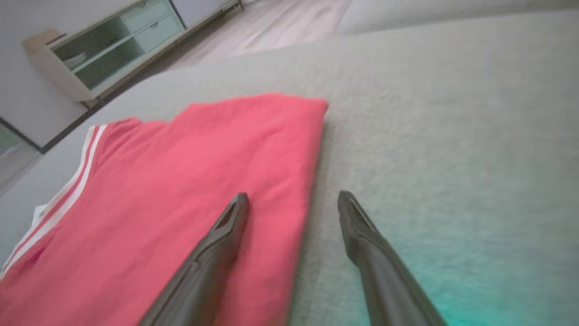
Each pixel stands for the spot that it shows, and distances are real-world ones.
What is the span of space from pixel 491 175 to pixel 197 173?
0.458 ft

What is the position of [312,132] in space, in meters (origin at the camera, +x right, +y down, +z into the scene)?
(0.012, -0.026, 0.120)

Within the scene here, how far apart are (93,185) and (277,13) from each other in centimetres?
234.9

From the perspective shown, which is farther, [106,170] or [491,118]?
[106,170]

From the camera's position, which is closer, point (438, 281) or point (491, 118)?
point (438, 281)

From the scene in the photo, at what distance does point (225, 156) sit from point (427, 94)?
12.7 cm

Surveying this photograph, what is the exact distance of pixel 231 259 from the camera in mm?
87

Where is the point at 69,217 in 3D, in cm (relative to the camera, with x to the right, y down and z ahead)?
(-15.2, 2.5, 14.8)

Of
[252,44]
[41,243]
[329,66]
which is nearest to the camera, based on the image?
[41,243]

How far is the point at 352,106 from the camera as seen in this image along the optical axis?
5.92 inches

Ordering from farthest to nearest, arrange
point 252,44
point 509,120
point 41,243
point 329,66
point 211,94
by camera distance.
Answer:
point 252,44 > point 211,94 > point 329,66 > point 41,243 > point 509,120

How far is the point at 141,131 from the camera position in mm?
182

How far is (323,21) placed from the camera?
4.799ft

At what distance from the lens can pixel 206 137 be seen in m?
0.14

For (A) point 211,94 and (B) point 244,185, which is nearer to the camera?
(B) point 244,185

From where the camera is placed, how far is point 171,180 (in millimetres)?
125

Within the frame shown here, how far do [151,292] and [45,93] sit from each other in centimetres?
223.9

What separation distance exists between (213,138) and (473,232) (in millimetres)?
137

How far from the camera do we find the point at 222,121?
146 millimetres

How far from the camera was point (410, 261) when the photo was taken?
0.09 metres

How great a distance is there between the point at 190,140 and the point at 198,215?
0.210 ft

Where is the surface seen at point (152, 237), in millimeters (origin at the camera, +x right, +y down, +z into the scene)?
(-67, 28, 109)

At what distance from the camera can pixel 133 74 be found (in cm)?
168.0
